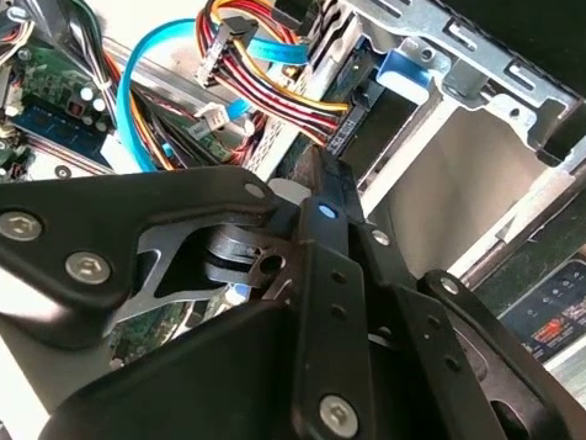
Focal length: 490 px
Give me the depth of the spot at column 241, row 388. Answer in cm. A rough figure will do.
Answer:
7 cm
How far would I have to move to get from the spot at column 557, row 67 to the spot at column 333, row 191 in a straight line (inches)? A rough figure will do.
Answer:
3 in
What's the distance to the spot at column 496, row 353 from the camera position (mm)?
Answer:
104 mm
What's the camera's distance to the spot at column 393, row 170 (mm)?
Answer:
175 mm
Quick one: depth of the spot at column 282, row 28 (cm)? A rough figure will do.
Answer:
18 cm
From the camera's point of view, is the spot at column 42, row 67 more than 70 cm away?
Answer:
no
